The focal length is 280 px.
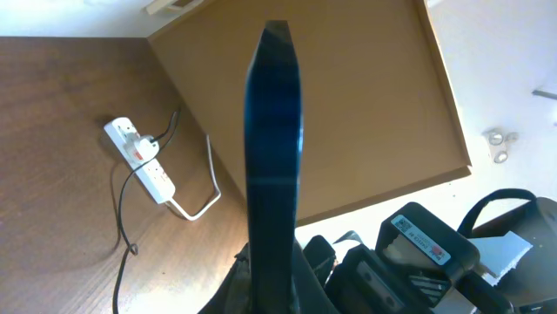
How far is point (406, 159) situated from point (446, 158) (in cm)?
12.6

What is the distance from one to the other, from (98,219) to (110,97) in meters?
0.296

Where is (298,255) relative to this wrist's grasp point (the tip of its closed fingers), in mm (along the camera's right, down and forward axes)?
(7, -6, -15)

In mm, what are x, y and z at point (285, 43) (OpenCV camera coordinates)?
(1, -25, 61)

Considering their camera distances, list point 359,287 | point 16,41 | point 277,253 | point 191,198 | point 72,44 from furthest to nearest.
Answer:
point 191,198
point 72,44
point 16,41
point 359,287
point 277,253

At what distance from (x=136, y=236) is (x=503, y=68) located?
2414 millimetres

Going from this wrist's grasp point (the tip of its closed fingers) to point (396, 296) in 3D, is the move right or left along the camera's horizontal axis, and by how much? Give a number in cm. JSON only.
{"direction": "right", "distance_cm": 7.4}

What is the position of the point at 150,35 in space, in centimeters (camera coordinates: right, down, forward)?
(-41.3, -39.3, 90.6)

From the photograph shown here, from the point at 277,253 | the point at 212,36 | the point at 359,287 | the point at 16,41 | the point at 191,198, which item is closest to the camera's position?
the point at 277,253

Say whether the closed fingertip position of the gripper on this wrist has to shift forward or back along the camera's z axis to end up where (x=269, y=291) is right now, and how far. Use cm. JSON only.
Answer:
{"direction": "back", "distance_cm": 3.1}

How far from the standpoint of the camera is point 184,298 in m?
0.598

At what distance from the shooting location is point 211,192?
34.72 inches

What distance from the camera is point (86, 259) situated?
43.9 centimetres

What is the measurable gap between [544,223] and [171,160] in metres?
0.740

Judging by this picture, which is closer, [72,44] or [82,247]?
[82,247]

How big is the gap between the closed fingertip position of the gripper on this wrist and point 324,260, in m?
0.110

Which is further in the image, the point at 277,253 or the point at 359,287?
the point at 359,287

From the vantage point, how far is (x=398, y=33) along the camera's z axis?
2.680 feet

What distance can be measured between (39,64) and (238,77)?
52.2 centimetres

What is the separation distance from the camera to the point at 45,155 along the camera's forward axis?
1.467ft

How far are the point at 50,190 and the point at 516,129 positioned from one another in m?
2.677

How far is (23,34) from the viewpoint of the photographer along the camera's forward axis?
496 millimetres

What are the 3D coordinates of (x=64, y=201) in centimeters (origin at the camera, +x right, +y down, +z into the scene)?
(-34.1, 6.9, 44.6)

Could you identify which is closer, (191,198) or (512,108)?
(191,198)

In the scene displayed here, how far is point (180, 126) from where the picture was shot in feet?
2.882

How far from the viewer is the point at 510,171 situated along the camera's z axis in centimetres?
217.3

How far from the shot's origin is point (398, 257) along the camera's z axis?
6.58 inches
